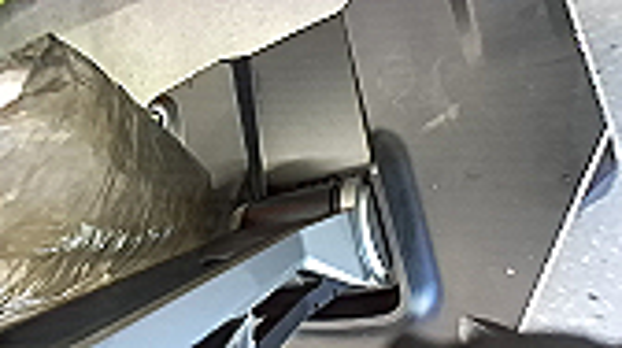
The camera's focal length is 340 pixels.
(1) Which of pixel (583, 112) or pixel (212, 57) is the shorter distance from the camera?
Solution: pixel (583, 112)
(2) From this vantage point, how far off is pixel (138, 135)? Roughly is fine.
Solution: 31cm
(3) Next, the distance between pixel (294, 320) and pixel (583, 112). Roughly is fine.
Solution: 34cm
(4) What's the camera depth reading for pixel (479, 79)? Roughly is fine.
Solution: 37cm
